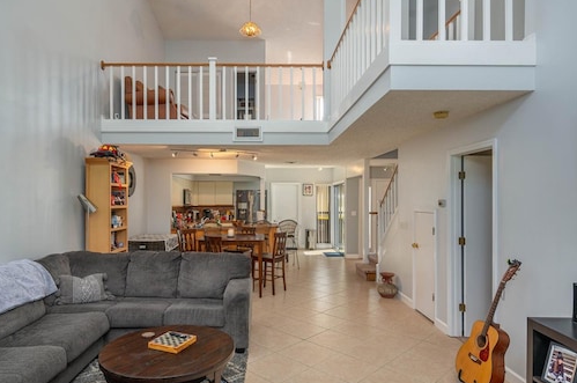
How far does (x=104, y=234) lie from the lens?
4.46 meters

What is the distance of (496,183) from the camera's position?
3.18m

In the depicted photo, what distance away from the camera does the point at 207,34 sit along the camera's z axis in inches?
344

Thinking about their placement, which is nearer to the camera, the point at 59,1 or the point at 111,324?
the point at 111,324

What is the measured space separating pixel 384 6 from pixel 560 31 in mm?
1145

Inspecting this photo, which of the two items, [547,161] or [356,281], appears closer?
[547,161]

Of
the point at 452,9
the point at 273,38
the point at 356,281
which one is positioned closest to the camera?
the point at 452,9

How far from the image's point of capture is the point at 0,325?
2.44m

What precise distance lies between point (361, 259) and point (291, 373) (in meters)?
6.26

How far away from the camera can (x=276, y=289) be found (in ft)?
19.3

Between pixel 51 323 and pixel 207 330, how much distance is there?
1322 mm

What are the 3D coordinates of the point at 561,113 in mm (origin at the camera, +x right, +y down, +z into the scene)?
(1762, -500, 2467)

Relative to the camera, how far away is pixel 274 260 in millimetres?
5759

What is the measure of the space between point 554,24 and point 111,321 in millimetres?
4164

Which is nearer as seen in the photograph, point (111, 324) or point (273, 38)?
point (111, 324)

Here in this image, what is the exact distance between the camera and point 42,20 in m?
3.66

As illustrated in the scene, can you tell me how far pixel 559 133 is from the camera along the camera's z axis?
2.49 metres

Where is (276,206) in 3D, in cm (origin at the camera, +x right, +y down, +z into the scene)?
(-38, 46, 1081)

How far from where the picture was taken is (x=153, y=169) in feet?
25.2

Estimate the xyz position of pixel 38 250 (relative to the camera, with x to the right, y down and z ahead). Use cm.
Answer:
(-259, 61, 352)

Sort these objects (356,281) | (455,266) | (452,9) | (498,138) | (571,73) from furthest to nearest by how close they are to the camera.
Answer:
1. (356,281)
2. (452,9)
3. (455,266)
4. (498,138)
5. (571,73)

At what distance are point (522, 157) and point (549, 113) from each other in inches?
15.4

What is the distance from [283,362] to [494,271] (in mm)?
2024
